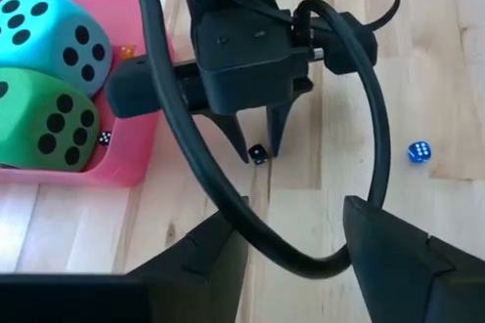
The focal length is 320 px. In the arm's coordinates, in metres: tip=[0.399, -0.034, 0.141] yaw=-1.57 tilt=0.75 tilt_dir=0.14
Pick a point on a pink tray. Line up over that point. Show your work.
Pink tray: pixel (126, 164)
Spot straight below the gripper: (310, 251)
Error right in the image ≈ -0.147 m
Error up in the image ≈ 0.068 m
Image right, in the arm's axes = (cos(yaw), sin(yaw)) = (cos(-1.57), sin(-1.57)) = (0.001, -1.000)
Image up, in the arm's axes = (-sin(yaw), cos(yaw)) = (1.000, 0.001)
Move = error right · image right + error up · image up = -0.147 · (0.001, -1.000) + 0.068 · (1.000, 0.001) = (0.068, 0.147) m
Target = tip + move = (0.399, -0.034) + (0.068, 0.147) = (0.467, 0.113) m
Distance to move = √(0.068² + 0.147²) = 0.162 m
Already lined up (within 0.02 m)? 0.162 ≥ 0.02, so no
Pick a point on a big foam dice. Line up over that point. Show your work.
Big foam dice: pixel (22, 120)
Spot straight below the gripper: (310, 251)
Error right in the image ≈ -0.211 m
Error up in the image ≈ 0.091 m
Image right, in the arm's axes = (cos(yaw), sin(yaw)) = (cos(-1.57), sin(-1.57)) = (0.001, -1.000)
Image up, in the arm's axes = (-sin(yaw), cos(yaw)) = (1.000, 0.001)
Move = error right · image right + error up · image up = -0.211 · (0.001, -1.000) + 0.091 · (1.000, 0.001) = (0.091, 0.211) m
Target = tip + move = (0.399, -0.034) + (0.091, 0.211) = (0.490, 0.177) m
Distance to move = √(0.091² + 0.211²) = 0.230 m
Already lined up (within 0.02 m)? 0.230 ≥ 0.02, so no
